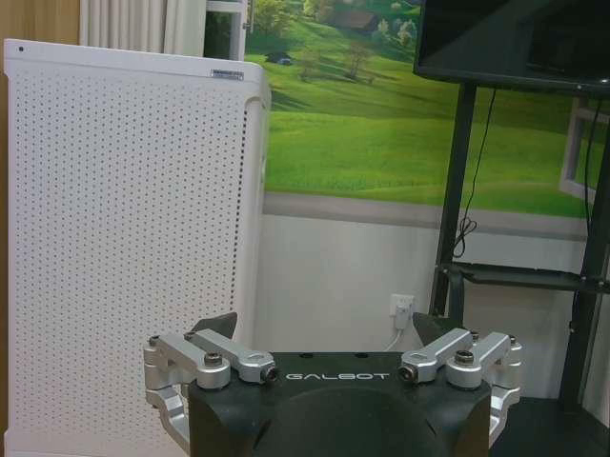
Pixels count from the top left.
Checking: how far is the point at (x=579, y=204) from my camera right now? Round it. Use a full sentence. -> The point at (x=579, y=204) lies at roughly 1.34 m from the camera.
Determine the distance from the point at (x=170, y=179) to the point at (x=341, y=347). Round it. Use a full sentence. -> The point at (x=341, y=347) lies at a distance from the point at (x=170, y=179) of about 0.92 m.
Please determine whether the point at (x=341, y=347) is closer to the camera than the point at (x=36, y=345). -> no
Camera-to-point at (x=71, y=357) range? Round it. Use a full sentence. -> Measured from the camera, the point at (x=71, y=357) is 0.89 m away.
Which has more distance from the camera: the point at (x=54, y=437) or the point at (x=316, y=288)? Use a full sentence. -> Measured from the camera, the farther of the point at (x=316, y=288) and the point at (x=54, y=437) is the point at (x=316, y=288).
